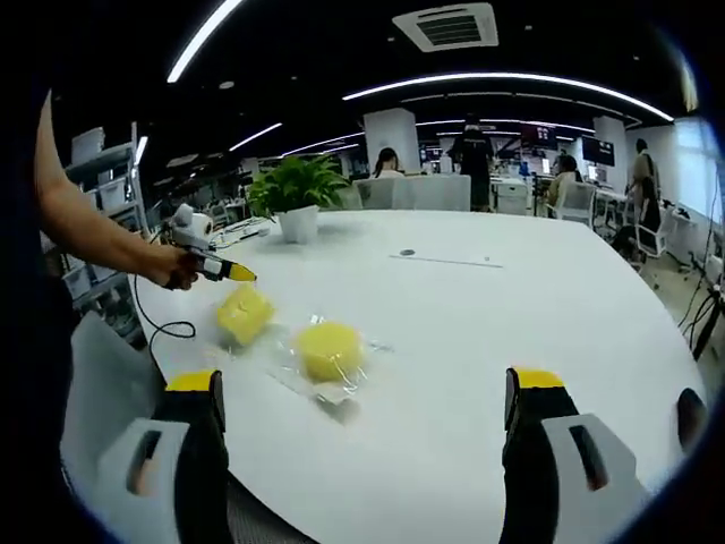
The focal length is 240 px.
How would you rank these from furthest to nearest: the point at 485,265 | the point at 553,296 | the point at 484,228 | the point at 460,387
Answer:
the point at 484,228
the point at 485,265
the point at 553,296
the point at 460,387

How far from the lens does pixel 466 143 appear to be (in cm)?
222.0

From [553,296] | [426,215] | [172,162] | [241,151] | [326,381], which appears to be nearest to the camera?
[326,381]

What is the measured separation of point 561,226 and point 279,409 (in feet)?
3.523

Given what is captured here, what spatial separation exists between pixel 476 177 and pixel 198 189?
18.668ft

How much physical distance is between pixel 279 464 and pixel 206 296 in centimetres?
51.9

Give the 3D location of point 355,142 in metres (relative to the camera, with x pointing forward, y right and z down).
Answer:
(5.017, -0.226, -2.951)

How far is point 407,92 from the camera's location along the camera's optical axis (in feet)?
11.927

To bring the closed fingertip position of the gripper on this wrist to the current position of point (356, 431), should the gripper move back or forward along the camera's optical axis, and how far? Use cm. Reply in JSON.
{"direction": "forward", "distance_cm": 7.4}

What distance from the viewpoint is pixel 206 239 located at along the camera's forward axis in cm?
37.8

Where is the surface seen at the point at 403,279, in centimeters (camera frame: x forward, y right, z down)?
(49.7, 8.2, 2.2)

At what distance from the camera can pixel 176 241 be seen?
33.4 cm

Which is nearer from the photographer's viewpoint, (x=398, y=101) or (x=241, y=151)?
(x=398, y=101)

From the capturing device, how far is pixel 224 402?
234mm

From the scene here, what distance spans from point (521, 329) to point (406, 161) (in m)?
5.004

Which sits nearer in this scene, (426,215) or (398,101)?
(426,215)

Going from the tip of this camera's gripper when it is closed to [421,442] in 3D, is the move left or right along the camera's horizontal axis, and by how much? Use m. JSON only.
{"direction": "right", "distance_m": 0.043}

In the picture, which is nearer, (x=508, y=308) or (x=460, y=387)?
(x=460, y=387)

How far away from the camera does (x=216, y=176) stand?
4.691 meters

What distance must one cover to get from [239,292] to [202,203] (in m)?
5.843

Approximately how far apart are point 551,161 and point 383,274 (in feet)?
10.915

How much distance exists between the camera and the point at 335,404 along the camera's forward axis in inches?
8.61

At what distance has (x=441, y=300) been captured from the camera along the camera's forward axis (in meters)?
0.404

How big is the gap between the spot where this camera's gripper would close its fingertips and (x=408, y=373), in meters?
0.163

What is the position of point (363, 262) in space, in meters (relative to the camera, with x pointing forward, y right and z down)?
(0.613, -0.005, -0.017)

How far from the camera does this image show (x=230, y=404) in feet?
0.768

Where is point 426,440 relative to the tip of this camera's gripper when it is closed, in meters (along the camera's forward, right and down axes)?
(0.053, 0.048, 0.109)
